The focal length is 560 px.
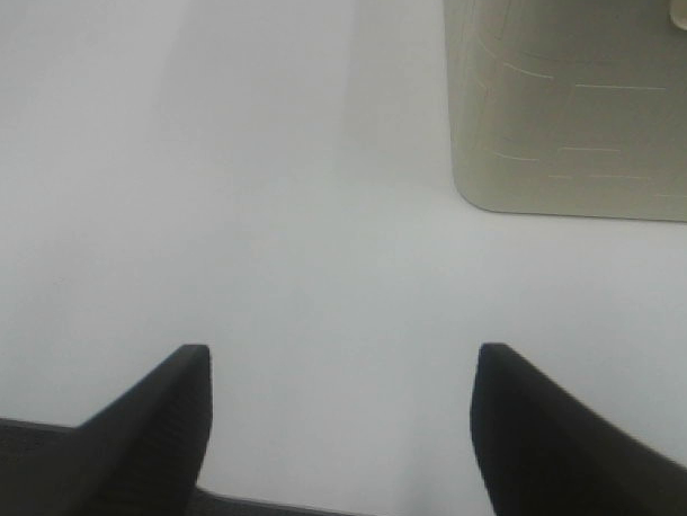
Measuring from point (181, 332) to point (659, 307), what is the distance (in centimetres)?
30.6

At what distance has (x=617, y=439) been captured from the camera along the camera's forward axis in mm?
83

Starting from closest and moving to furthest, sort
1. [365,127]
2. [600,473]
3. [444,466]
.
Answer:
1. [600,473]
2. [444,466]
3. [365,127]

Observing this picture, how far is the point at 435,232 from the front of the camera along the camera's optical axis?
39.7 cm

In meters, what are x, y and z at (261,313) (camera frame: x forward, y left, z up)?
(0.363, 0.052, -0.036)

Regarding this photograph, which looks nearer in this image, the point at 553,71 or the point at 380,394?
the point at 553,71

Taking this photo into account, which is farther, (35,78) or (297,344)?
(35,78)

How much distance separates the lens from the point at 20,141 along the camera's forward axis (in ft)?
1.436

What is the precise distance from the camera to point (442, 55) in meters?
0.498

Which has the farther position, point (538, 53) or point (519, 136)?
point (519, 136)

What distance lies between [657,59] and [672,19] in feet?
0.082

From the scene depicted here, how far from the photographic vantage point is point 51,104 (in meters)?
0.459

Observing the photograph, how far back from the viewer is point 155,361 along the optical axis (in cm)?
34.7

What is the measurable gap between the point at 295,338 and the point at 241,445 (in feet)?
0.228

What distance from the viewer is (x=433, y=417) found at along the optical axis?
330 mm

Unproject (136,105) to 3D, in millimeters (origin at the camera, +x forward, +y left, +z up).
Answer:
(460, 169, 125)

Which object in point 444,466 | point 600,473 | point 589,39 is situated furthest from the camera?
point 444,466

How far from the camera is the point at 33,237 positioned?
392 mm

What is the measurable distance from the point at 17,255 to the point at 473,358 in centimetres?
30.9

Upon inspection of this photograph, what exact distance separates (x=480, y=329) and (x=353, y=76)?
24.9 centimetres

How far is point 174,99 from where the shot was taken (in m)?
0.463

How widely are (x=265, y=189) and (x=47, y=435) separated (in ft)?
0.680

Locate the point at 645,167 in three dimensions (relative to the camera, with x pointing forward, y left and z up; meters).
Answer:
(0.351, -0.187, 0.056)
